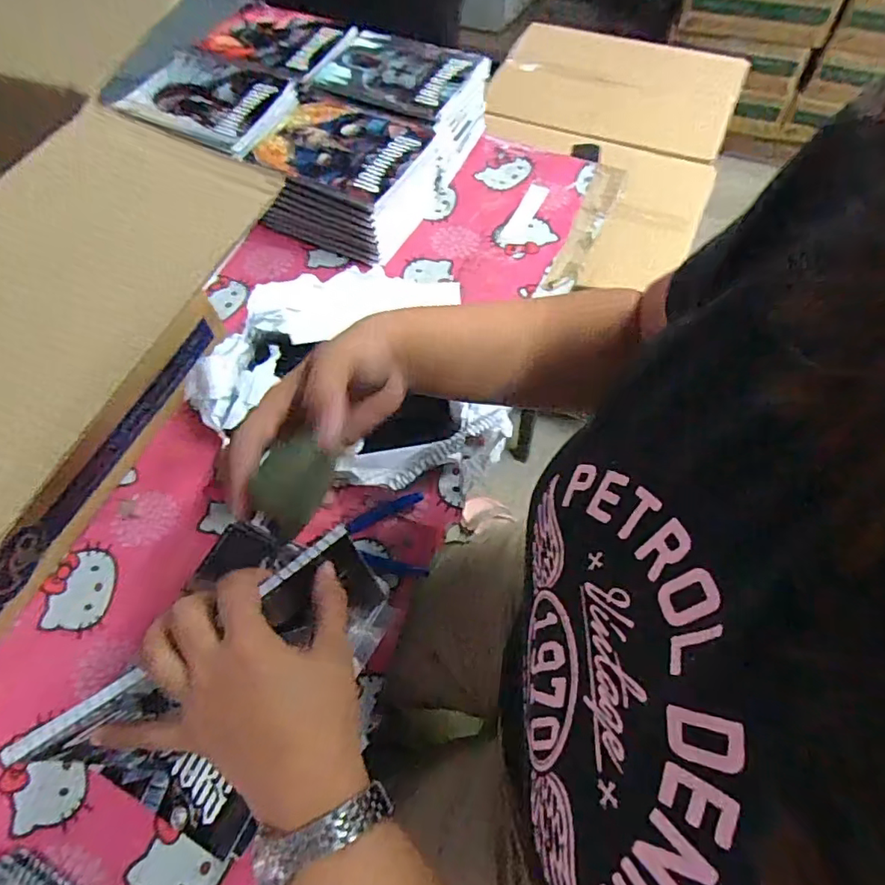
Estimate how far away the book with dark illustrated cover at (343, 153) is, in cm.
70.1
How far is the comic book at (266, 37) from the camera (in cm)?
80.4
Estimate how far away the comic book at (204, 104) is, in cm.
74.1
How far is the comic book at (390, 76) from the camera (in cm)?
76.2
